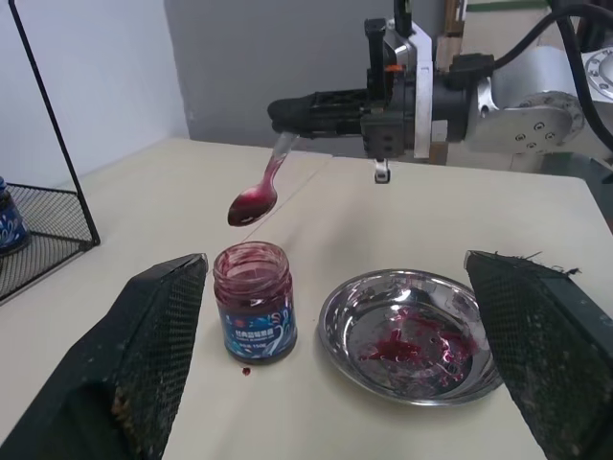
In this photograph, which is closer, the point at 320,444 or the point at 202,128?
the point at 320,444

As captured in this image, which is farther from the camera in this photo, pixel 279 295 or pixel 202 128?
pixel 202 128

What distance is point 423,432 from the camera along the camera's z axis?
232 millimetres

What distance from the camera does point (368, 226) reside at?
46.5 centimetres

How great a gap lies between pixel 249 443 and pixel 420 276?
0.188 m

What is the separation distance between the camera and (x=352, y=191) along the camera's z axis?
563 mm

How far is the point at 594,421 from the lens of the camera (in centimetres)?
6.0

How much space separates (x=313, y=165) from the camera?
669mm

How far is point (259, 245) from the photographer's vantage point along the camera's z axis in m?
0.283

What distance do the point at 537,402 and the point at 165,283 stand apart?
7.4cm

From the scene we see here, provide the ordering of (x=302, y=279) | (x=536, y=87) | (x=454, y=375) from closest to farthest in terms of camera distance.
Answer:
(x=536, y=87)
(x=454, y=375)
(x=302, y=279)

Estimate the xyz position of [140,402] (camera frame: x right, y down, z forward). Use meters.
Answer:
(-0.027, 0.028, 0.062)

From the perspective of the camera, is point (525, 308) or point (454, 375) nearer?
point (525, 308)

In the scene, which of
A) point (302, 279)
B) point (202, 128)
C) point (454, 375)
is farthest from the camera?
point (202, 128)

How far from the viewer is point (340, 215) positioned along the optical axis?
0.498 meters

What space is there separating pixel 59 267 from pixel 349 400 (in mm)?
350

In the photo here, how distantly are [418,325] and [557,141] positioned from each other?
0.540 ft

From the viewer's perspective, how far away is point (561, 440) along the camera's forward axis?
0.213 feet

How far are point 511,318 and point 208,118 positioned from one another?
90.9 centimetres

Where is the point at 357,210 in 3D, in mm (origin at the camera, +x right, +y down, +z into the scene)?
(68, -27, 506)

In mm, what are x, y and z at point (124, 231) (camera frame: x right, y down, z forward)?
(-231, 1, 485)

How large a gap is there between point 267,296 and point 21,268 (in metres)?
0.332

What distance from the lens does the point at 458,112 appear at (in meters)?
0.249
